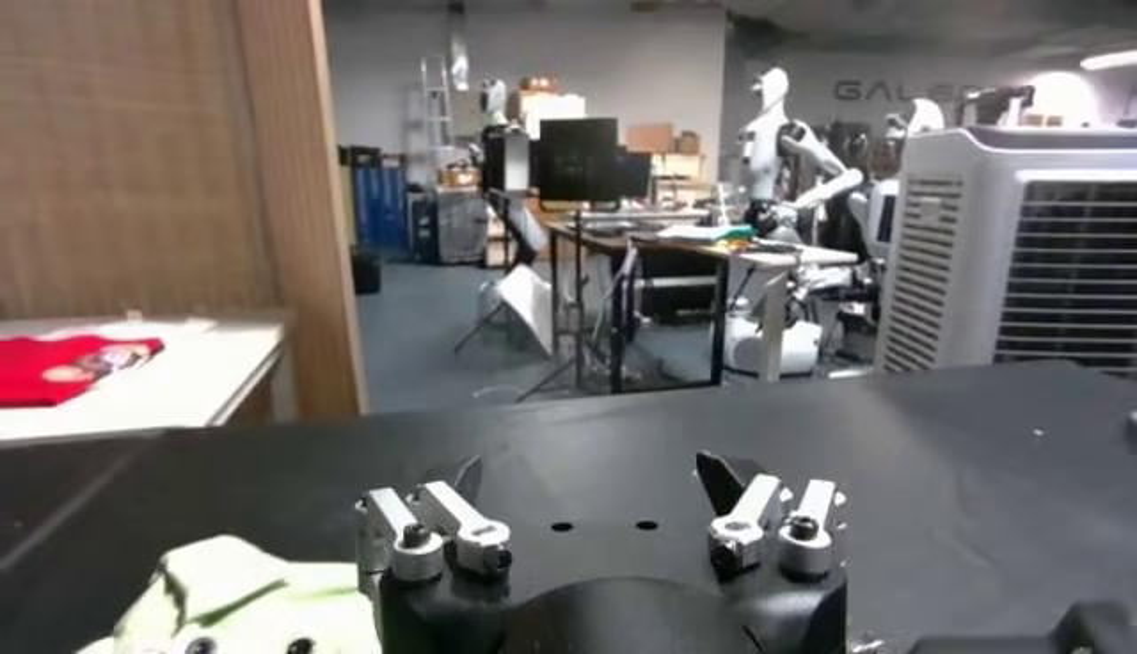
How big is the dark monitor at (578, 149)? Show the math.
Physical size: about 30.3 cm
Endpoints: (578, 119), (578, 199)
Size in pixels = 199 - 119 = 80 px
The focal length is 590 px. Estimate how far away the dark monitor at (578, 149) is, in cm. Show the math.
Distance from the camera = focal length * physical size / size in pixels = 590 * 30.3 / 80 = 223.5 cm
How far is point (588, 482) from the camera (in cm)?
51.3
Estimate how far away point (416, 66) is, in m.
7.316
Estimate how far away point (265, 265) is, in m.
1.360
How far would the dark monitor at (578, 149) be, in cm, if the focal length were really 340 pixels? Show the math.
Distance from the camera = focal length * physical size / size in pixels = 340 * 30.3 / 80 = 128.8 cm
